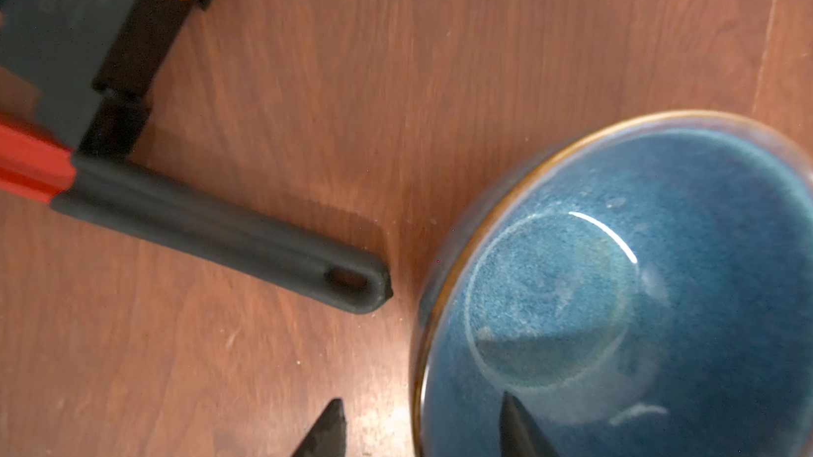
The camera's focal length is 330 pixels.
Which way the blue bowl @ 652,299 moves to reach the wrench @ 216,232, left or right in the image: left.
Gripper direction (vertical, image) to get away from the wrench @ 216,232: down.
